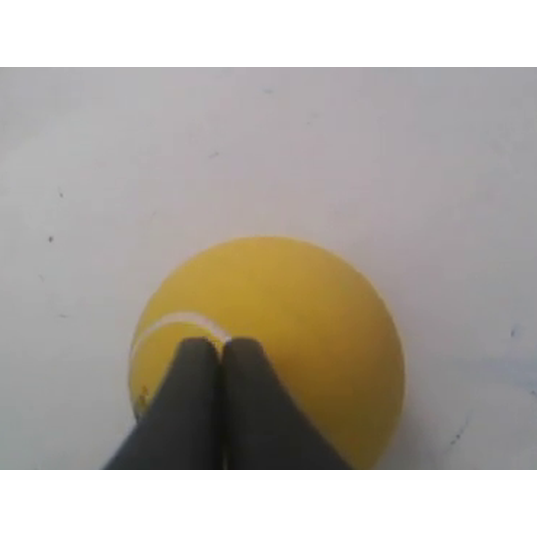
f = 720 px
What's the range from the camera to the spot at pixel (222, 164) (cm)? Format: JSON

{"value_cm": 19.4}

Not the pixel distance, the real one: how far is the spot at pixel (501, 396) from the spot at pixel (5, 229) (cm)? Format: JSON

{"value_cm": 13.8}

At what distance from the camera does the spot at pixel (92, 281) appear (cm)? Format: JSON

{"value_cm": 19.3}

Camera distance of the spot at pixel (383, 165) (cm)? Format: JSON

{"value_cm": 19.2}

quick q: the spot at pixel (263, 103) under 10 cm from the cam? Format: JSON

{"value": false}

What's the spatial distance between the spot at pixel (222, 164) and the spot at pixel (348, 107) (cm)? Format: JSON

{"value_cm": 3.7}

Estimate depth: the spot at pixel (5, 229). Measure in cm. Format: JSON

{"value_cm": 19.6}

